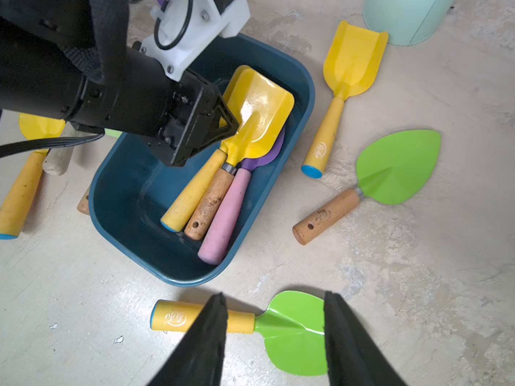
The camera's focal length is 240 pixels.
(1) If the purple shovel located at (227, 212) and the wooden-handled green shovel located at (396, 167) were packed in a box in reverse order from how the photo shows them, which side would the wooden-handled green shovel located at (396, 167) be on, right or left?
Solution: left
(2) Coming at the yellow scoop located at (351, 59) from the same side as the purple shovel located at (227, 212): is that the left or right in the camera image?
Solution: left
